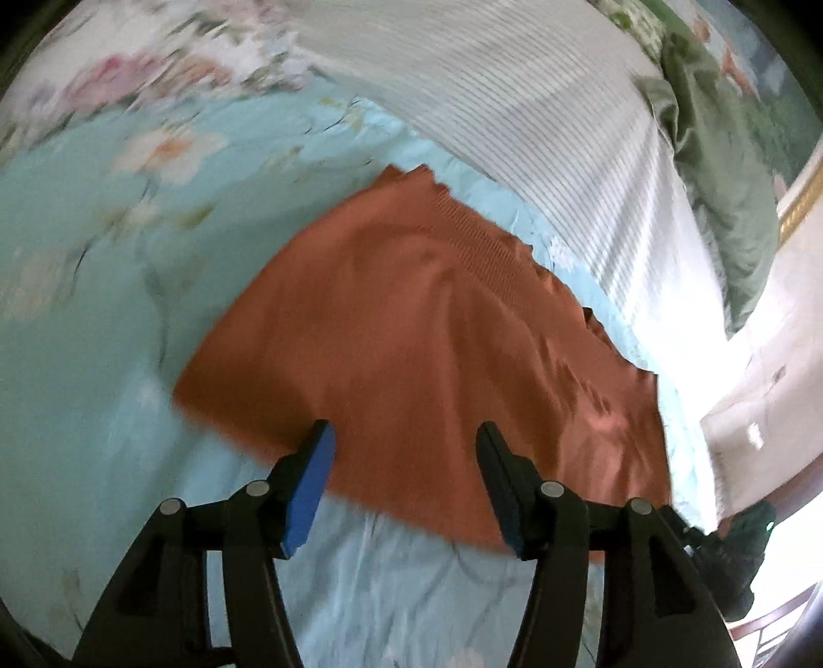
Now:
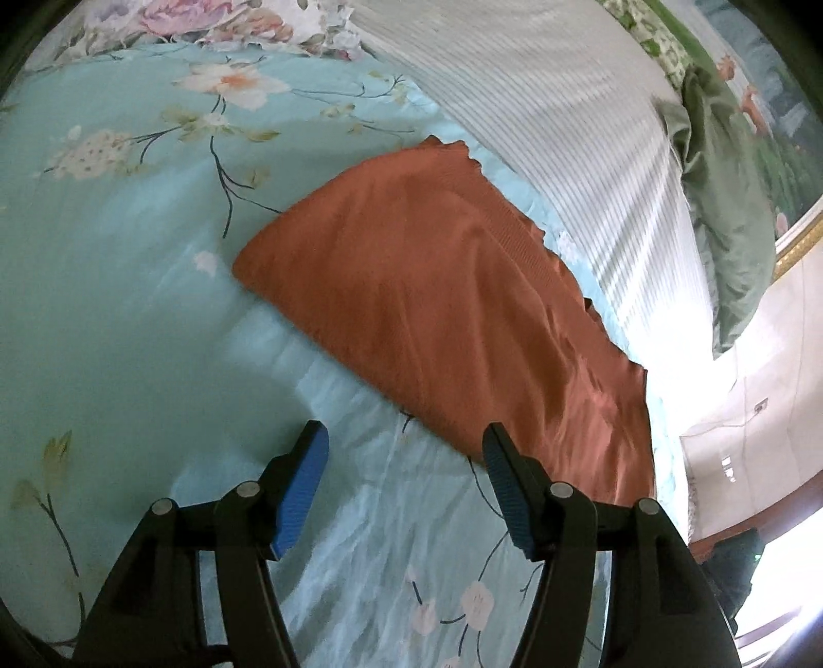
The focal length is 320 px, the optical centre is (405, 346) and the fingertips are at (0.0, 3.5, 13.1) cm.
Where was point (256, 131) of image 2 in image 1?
[189, 212]
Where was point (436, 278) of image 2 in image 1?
[400, 349]
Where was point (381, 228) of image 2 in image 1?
[335, 301]
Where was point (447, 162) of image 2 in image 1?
[408, 196]
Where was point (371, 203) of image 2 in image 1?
[321, 272]
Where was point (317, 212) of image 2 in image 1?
[261, 300]
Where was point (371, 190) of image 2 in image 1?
[320, 255]
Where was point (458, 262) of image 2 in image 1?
[426, 320]
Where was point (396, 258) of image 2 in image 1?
[354, 335]
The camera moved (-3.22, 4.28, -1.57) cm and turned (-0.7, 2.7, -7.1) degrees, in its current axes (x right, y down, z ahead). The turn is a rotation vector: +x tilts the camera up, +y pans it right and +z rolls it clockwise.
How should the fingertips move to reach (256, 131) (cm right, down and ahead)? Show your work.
Same point in image 1: (189, 212)
Lens distortion: too large to triangulate
Estimated depth ~ 16.5 cm
Right of the camera ~ -10.3 cm
Down from the camera ~ -14.8 cm
From the fingertips = (right, down, depth) - fingertips = (-10.3, -14.8, 16.5) - (0.0, 3.5, 13.1) = (-10.3, -18.3, 3.4) cm
Between the fingers? no
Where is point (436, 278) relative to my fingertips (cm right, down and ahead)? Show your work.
Same point in image 1: (400, 349)
Lens distortion: small
Corrected for the turn = (400, 349) rotated by (0.7, -2.7, 7.1) degrees = (385, 344)
Parallax in y = 344 - 278 = 66 px
Pixels from centre = 344 - 346 = -2 px
Depth = (focal length * move down - pixels from centre * move ahead) / parallax = (320 * 4.28 - (-2) * (-1.57)) / 66 = (1369.6 - 3.14) / 66 = 1366.46 / 66 = 20.7 cm
Right of the camera ~ 2.0 cm
Down from the camera ~ -4.6 cm
From the fingertips = (right, down, depth) - fingertips = (2.0, -4.6, 20.7) - (0.0, 3.5, 13.1) = (2.0, -8.1, 7.6) cm
Between the fingers? no
